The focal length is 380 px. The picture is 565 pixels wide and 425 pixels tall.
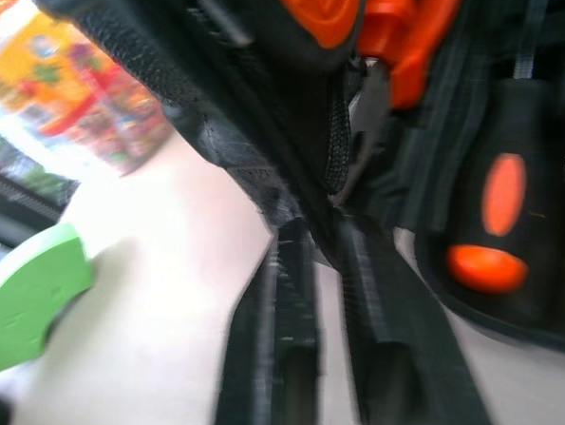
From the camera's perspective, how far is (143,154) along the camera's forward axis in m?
0.370

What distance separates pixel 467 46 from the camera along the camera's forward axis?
0.145m

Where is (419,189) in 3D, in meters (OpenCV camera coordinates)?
(0.049, -0.008, 0.132)

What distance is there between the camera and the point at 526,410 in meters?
0.098

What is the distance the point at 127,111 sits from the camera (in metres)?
0.349

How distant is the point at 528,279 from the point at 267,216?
0.080 metres

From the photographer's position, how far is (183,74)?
0.062 metres

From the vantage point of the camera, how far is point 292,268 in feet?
0.233

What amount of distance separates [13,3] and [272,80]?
1.074 ft

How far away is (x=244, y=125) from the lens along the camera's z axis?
0.233 ft

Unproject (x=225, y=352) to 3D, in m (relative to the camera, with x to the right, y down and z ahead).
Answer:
(-0.009, 0.022, 0.060)

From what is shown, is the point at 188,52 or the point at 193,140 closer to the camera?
the point at 188,52

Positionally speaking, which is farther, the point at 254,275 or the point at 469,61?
the point at 469,61

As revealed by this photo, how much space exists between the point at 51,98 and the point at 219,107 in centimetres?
32.5

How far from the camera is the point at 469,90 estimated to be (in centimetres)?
14.0

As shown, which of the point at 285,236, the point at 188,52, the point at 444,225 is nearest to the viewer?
the point at 188,52

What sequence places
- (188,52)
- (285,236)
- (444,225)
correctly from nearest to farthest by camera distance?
(188,52) → (285,236) → (444,225)

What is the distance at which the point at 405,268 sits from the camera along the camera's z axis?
69 millimetres

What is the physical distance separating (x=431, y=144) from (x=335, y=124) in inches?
2.18

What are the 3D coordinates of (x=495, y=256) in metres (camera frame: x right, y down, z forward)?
(0.065, 0.013, 0.113)

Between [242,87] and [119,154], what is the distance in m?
0.336

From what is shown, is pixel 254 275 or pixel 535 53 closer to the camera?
pixel 254 275
